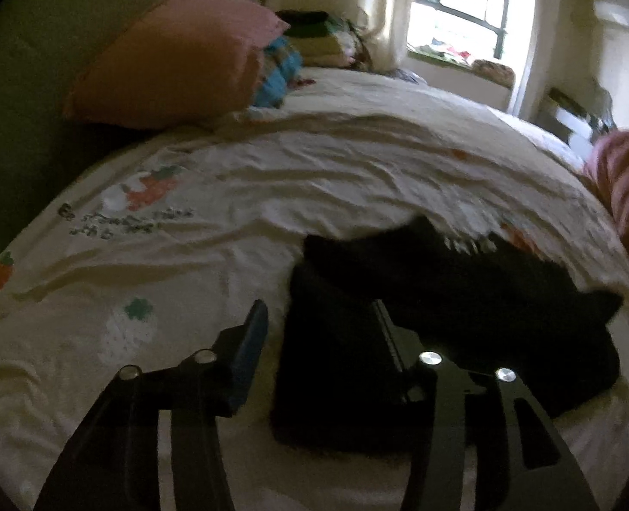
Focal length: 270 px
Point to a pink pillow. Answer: (175, 56)
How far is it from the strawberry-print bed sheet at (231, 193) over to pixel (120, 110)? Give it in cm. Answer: 35.6
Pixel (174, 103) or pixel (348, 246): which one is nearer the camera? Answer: pixel (348, 246)
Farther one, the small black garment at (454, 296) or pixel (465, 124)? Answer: pixel (465, 124)
